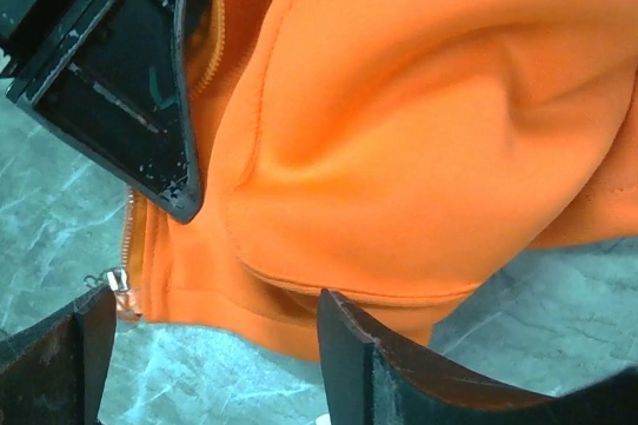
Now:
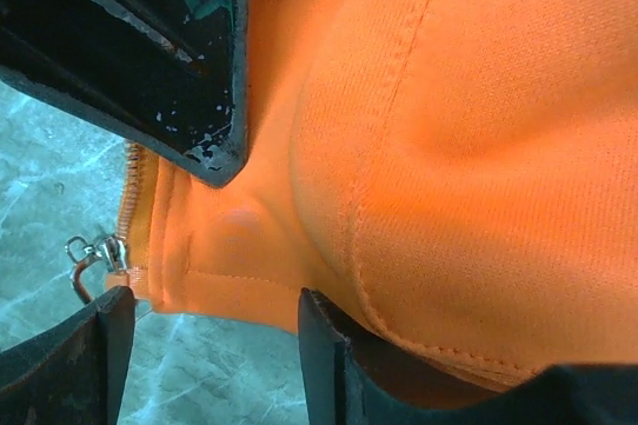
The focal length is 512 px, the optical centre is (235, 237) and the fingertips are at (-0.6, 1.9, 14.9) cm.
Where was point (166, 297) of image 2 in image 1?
[154, 310]
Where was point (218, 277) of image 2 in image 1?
[188, 292]
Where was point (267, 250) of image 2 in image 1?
[216, 269]
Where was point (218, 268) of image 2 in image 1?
[188, 285]
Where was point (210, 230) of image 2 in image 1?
[182, 257]
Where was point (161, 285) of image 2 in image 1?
[150, 301]
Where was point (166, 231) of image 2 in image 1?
[154, 259]
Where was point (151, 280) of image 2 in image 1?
[143, 298]
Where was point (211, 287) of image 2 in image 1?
[184, 301]
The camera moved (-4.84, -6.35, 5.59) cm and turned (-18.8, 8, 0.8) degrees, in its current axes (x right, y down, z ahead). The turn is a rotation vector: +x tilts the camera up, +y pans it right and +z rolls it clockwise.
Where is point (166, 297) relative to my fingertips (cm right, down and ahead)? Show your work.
In image 1: (154, 310)
Lens distortion: small
Without the rotation = (154, 310) rotated by (18.8, -8, -0.8) degrees = (77, 141)
Shift in y = 141 - 297 = -156 px
Pixels from centre = 141 - 237 = -96 px
Depth = (focal length * move down - pixels from centre * move ahead) / shift = (512 * (-6.35) - (-96) * 5.59) / (-156) = (-3251.2 - (-536.64)) / (-156) = -2714.56 / (-156) = 17.4 cm
Right of the camera = (x - centre x) * depth / focal length = (166 - 235) * 17.4 / 512 = -2.3 cm
Down from the camera = (y - centre y) * depth / focal length = (297 - 237) * 17.4 / 512 = 2.0 cm
Offset = (right, down, depth) - fingertips = (-2.3, 2.0, 17.4) - (-0.6, 1.9, 14.9) = (-1.7, 0.1, 2.5) cm
Between the fingers? no
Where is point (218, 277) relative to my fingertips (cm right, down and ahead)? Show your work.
In image 1: (188, 292)
Lens distortion: small
Without the rotation = (188, 292) rotated by (18.8, -8, -0.8) degrees = (112, 122)
Shift in y = 122 - 277 = -155 px
Pixels from centre = 122 - 237 = -115 px
Depth = (focal length * move down - pixels from centre * move ahead) / shift = (512 * (-6.35) - (-115) * 5.59) / (-155) = (-3251.2 - (-642.85)) / (-155) = -2608.35 / (-155) = 16.8 cm
Right of the camera = (x - centre x) * depth / focal length = (218 - 235) * 16.8 / 512 = -0.6 cm
Down from the camera = (y - centre y) * depth / focal length = (277 - 237) * 16.8 / 512 = 1.3 cm
Offset = (right, down, depth) - fingertips = (-0.6, 1.3, 16.8) - (-0.6, 1.9, 14.9) = (0.0, -0.6, 1.9) cm
Between the fingers? no
